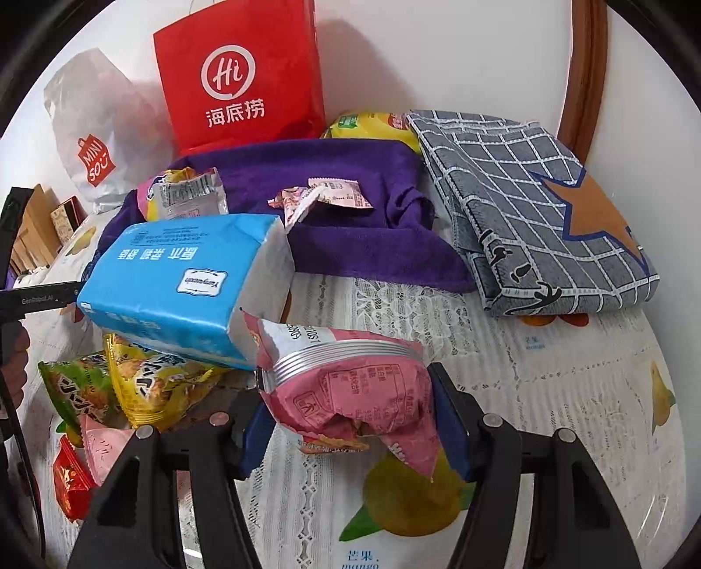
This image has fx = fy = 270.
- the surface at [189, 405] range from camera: 11 cm
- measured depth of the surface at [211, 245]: 13 cm
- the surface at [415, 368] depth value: 10 cm
